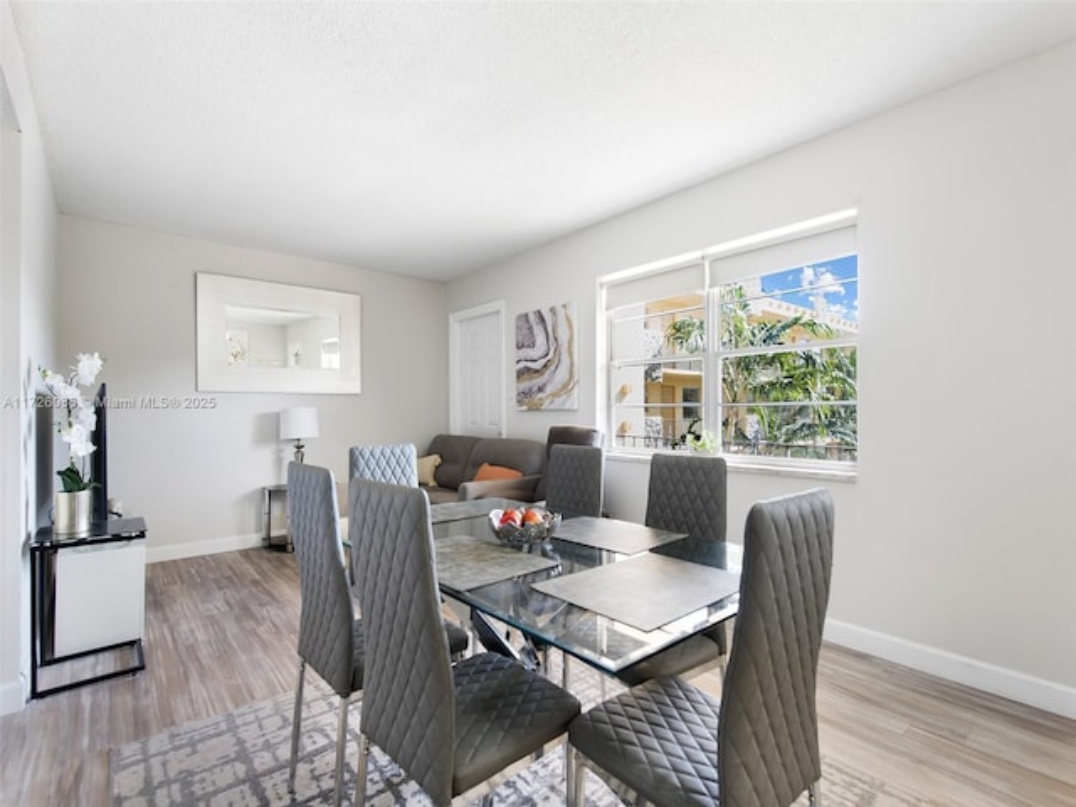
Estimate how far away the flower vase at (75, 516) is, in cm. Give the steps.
Endpoints: (72, 491), (72, 538)
True span: about 22.1 cm
Apparent span = 538 - 491 = 47 px
Focal length: about 520 px
Depth = focal length * true span / apparent span = 520 * 22.1 / 47 = 244.5 cm
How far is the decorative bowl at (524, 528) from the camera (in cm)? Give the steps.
Endpoints: (488, 520), (561, 520)
True span: about 24.8 cm
Apparent span = 561 - 488 = 73 px
Depth = focal length * true span / apparent span = 520 * 24.8 / 73 = 176.7 cm
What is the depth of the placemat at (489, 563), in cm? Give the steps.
Endpoints: (436, 574), (558, 562)
True span: about 38.5 cm
Apparent span = sqrt((558 - 436)^2 + (574 - 562)^2) = 123 px
Depth = focal length * true span / apparent span = 520 * 38.5 / 123 = 162.8 cm
